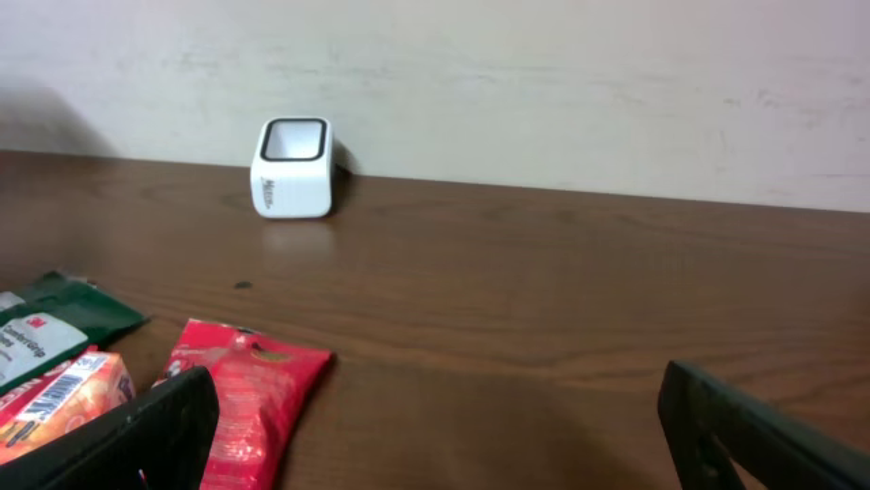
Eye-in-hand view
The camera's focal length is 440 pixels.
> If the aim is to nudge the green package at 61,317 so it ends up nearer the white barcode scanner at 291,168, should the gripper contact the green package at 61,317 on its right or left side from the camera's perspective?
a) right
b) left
b)
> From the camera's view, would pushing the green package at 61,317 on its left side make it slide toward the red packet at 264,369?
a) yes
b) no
a)
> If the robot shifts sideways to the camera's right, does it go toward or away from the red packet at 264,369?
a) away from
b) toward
a)
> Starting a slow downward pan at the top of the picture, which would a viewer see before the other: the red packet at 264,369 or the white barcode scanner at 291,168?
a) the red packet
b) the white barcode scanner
b)
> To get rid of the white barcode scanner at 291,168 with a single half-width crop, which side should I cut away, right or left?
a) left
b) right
a)
